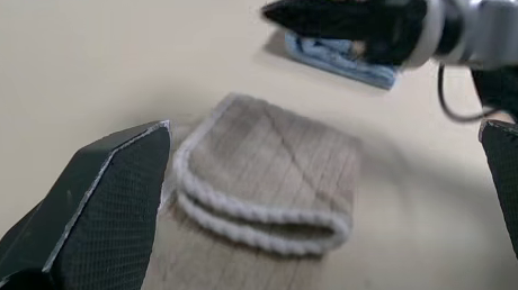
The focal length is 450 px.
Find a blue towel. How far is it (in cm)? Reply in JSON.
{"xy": [328, 55], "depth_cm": 55.6}
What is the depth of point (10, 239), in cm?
6.0
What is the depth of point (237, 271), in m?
0.238
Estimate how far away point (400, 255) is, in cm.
28.5
